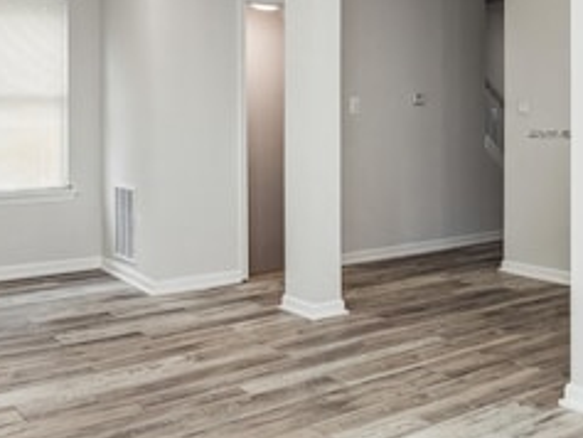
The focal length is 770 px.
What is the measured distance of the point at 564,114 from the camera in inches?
211

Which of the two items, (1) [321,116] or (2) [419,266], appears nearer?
(1) [321,116]

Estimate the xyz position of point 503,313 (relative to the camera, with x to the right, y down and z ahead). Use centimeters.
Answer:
(127, 55, 462)

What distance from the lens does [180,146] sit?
529cm

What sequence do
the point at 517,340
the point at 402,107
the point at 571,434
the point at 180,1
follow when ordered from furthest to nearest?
the point at 402,107, the point at 180,1, the point at 517,340, the point at 571,434

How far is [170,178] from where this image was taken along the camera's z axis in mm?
5273

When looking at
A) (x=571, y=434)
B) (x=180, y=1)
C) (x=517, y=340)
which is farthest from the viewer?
(x=180, y=1)

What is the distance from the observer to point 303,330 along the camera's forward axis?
438cm

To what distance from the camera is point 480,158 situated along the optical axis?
6.99m

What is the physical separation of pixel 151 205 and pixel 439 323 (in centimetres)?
207

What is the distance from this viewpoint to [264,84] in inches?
232

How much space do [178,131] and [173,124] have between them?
6 centimetres

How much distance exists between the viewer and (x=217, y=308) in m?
4.89

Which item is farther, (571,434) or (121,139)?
(121,139)

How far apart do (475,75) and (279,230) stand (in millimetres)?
2344

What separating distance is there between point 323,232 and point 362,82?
75.9 inches

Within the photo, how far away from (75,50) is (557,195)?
3678 mm

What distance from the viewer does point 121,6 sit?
18.0 feet

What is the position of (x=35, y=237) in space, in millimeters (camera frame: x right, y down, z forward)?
(-1813, 102, 5810)

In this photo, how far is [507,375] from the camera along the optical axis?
354cm

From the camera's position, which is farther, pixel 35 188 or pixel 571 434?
pixel 35 188

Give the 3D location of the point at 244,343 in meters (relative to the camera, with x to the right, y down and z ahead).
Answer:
(-0.23, 0.62, 4.16)

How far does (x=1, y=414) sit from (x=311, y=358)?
1377 millimetres
